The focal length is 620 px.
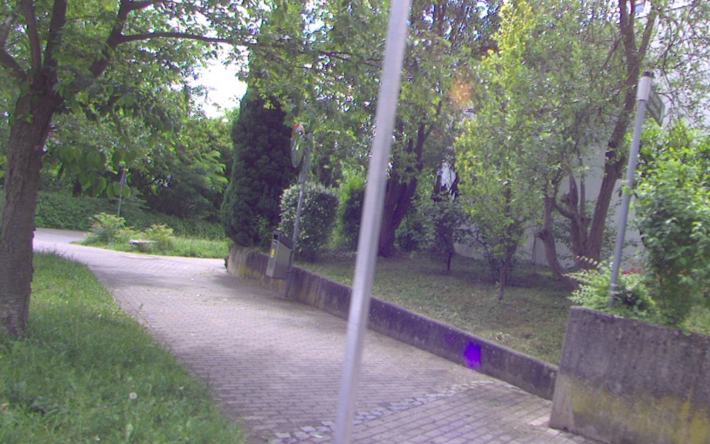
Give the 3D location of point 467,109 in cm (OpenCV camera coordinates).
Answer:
(124, -119, 671)

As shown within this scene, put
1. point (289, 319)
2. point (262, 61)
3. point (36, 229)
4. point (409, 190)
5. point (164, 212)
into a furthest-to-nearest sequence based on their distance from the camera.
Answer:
point (164, 212)
point (409, 190)
point (289, 319)
point (262, 61)
point (36, 229)

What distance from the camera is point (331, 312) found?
1074 centimetres

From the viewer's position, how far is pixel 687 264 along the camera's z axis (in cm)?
445

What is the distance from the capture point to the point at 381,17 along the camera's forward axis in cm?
168

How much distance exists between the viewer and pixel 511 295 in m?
10.0

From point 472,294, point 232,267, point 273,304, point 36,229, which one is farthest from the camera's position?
point 232,267

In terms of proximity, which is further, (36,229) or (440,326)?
(440,326)

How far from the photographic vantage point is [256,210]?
615 inches

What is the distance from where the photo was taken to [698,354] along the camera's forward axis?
4349mm

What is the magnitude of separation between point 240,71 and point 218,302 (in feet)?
15.0

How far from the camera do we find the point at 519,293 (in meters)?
10.3

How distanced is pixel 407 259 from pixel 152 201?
2050 centimetres

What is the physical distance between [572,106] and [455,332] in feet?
9.80

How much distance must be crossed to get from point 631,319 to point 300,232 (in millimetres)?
9333

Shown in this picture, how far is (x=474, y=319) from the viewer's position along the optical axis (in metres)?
8.49

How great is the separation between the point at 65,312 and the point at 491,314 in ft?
17.7

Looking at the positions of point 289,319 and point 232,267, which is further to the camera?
point 232,267

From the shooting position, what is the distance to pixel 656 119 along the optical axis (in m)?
5.39

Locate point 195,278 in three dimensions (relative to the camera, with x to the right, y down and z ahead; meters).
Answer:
(-3.49, 1.21, 14.46)

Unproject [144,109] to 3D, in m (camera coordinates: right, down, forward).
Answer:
(-1.80, -0.93, 5.75)

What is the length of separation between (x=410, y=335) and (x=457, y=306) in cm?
108

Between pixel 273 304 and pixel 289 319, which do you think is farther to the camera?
pixel 273 304
